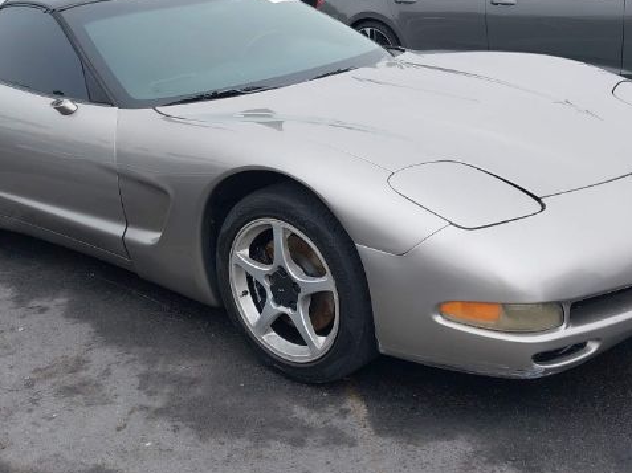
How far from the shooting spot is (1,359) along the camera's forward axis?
3.93m

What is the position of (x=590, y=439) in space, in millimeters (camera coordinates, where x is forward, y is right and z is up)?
(3102, 831, -615)

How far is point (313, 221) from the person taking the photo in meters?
3.23

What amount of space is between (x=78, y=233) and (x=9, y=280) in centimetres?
82

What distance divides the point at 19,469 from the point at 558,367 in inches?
67.0

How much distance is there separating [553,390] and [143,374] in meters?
1.47

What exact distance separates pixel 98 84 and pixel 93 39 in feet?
0.94

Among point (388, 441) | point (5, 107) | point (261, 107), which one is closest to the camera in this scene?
point (388, 441)

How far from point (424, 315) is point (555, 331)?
0.38 metres

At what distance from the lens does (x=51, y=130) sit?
164 inches

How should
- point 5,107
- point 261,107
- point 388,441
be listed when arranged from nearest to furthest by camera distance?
1. point 388,441
2. point 261,107
3. point 5,107

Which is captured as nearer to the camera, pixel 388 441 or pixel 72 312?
pixel 388 441

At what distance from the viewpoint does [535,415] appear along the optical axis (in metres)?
3.26

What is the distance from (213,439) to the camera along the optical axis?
323 centimetres

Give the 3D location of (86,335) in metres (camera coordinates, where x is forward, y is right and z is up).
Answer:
(4.07, -0.95, -0.41)

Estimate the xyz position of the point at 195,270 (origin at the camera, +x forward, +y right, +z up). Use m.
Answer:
(3.74, -0.46, -0.13)

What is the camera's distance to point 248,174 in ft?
11.5

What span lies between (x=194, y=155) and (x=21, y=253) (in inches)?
76.5

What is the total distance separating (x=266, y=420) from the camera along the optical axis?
10.9 feet

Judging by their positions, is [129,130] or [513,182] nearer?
[513,182]

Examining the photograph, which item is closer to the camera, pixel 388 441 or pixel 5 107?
pixel 388 441

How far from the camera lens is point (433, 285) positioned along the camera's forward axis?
2982mm

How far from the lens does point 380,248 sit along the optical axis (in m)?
3.06
